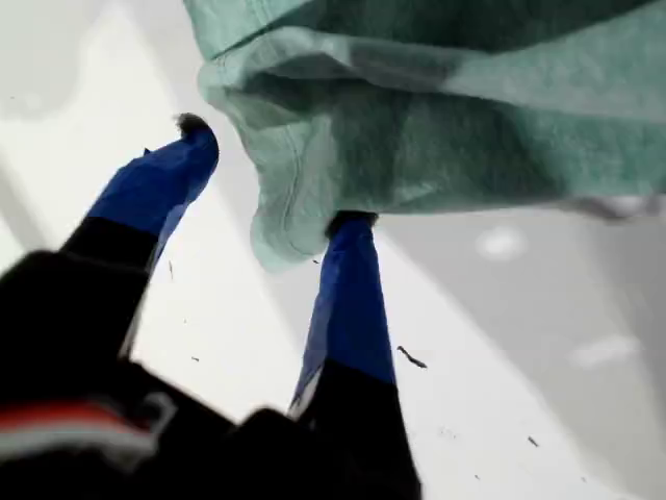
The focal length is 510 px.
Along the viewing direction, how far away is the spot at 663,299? 0.123 m
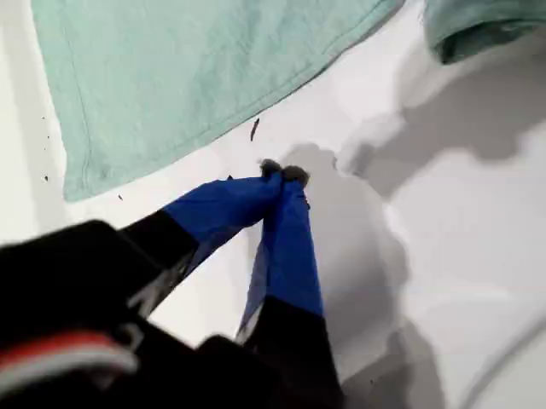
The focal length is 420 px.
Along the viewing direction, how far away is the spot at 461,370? 0.172 m
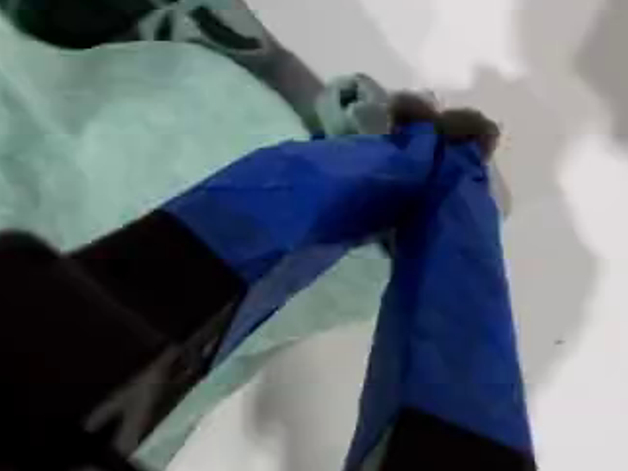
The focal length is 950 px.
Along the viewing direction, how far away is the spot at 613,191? 0.248 m
